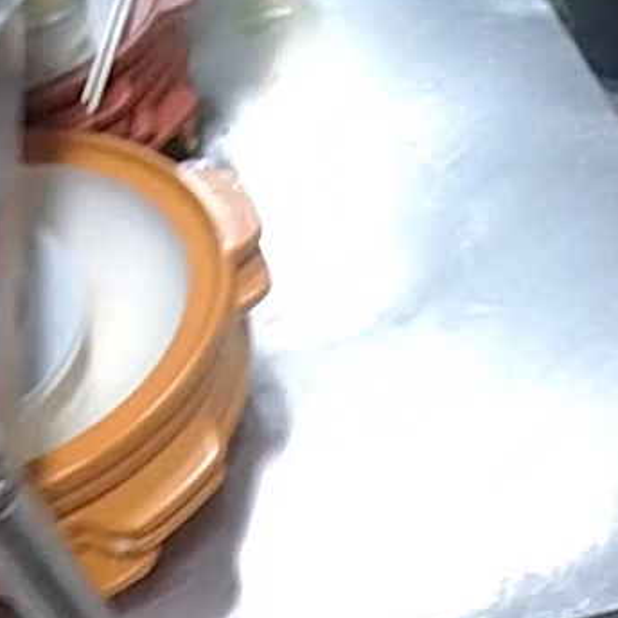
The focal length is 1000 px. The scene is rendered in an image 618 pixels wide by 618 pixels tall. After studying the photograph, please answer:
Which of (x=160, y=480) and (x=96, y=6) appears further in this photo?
(x=96, y=6)

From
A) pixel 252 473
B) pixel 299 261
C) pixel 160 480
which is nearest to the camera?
pixel 160 480

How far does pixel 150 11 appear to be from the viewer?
0.954 meters

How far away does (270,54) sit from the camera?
1152 millimetres

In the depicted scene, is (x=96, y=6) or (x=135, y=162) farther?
(x=96, y=6)

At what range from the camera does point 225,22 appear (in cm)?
118.6

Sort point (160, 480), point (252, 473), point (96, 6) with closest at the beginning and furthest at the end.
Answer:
point (160, 480)
point (252, 473)
point (96, 6)

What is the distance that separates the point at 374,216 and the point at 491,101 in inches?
7.67

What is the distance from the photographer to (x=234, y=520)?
29.88 inches

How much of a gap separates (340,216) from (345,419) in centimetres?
22.7

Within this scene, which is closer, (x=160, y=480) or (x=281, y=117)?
(x=160, y=480)

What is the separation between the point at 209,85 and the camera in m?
1.123

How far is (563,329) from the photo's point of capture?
0.828m

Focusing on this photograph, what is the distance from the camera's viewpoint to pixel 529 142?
3.237 feet

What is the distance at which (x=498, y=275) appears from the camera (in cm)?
87.9

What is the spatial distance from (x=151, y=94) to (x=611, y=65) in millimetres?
1534

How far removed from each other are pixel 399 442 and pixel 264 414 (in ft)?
0.377

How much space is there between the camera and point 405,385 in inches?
32.98

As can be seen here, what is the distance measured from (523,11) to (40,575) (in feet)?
2.805

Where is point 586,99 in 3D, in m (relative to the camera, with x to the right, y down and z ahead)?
(0.281, -0.212, 1.004)

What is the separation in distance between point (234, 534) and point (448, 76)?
1.868 feet

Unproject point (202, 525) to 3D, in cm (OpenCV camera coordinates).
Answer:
(-8.0, 16.2, 75.5)

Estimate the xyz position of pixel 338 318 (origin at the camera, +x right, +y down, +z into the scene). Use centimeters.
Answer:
(2.6, 0.9, 86.9)
